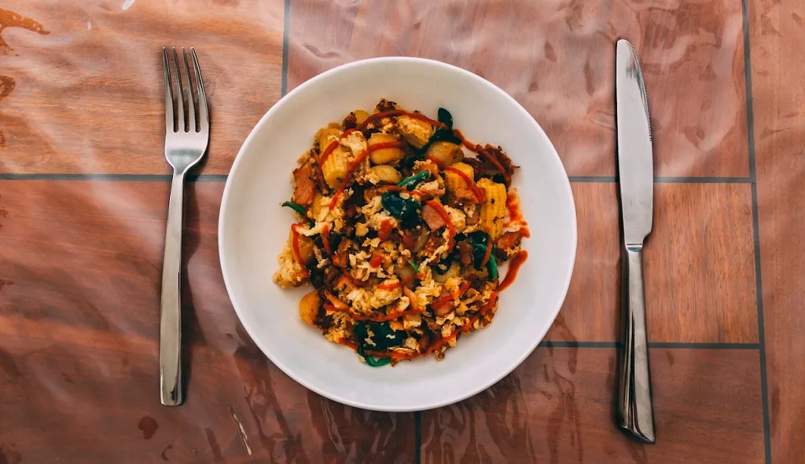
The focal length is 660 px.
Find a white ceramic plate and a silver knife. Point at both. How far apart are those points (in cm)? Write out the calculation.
White ceramic plate: at (273, 222), depth ≈ 37.0 cm
Silver knife: at (634, 241), depth ≈ 39.6 cm
Offset across the image ≈ 21.1 cm
Depth offset = 39.6 − 37.0 = 2.6 cm
Distance = √(offset across the image² + depth offset²) = √(21.1² + 2.6²) = 21.3 cm
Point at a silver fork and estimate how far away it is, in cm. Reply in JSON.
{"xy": [181, 161], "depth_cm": 39.1}
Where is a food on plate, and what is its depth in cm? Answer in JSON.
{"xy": [402, 232], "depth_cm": 35.5}
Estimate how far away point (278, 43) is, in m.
0.406
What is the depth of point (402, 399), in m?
0.354
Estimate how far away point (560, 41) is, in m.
0.413
